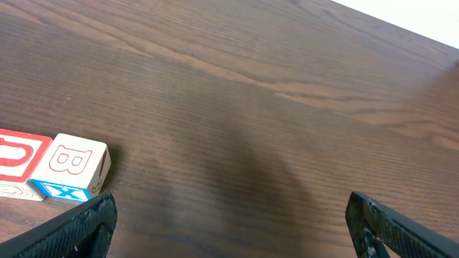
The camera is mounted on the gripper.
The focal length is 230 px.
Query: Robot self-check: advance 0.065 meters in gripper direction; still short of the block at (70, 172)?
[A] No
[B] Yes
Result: A
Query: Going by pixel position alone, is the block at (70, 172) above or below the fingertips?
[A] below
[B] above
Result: B
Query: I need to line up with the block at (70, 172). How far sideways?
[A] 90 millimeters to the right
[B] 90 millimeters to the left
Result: B
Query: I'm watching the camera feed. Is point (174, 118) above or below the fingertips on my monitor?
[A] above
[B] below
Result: A
